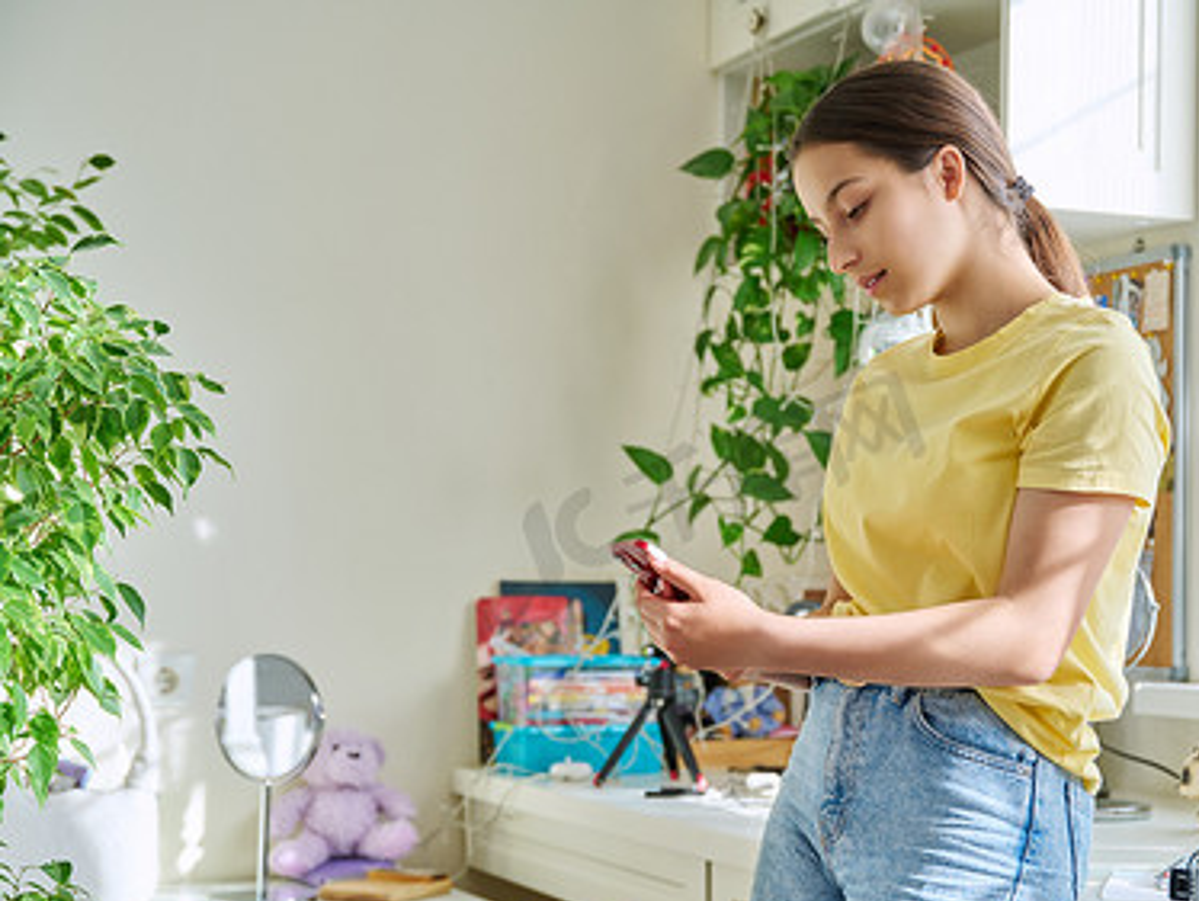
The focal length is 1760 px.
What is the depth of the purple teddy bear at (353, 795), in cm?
252.1
